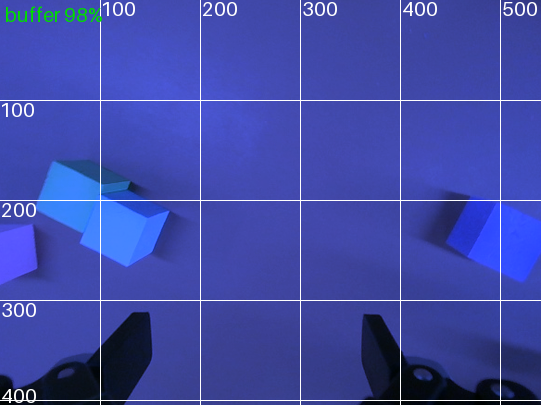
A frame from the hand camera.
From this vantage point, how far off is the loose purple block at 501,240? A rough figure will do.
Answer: About 34cm from the camera.
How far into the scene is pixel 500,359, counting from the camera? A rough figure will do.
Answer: The camera is 42cm from pixel 500,359.
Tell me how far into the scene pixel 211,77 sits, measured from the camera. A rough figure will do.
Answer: The depth is 41cm.
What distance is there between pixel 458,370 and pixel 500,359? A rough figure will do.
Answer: roughly 5cm
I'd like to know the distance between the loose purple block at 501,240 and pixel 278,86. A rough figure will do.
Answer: Estimated: 28cm.
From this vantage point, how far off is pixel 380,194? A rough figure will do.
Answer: The depth is 41cm.
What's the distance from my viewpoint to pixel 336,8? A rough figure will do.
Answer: About 39cm.
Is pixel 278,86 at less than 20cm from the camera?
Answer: No
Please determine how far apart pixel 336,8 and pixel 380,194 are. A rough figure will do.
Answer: That's roughly 21cm.
